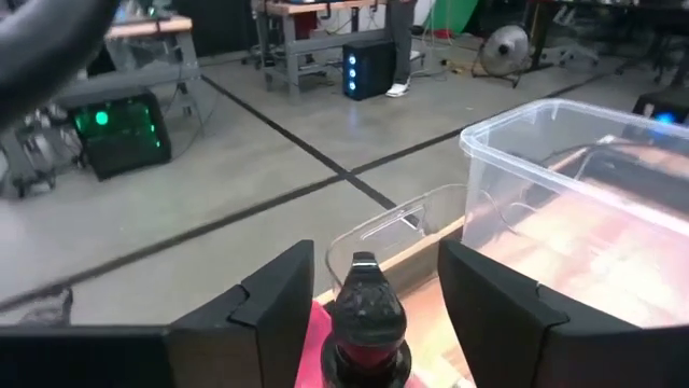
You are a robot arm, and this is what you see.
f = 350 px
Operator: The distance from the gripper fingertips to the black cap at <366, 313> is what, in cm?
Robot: 1.7
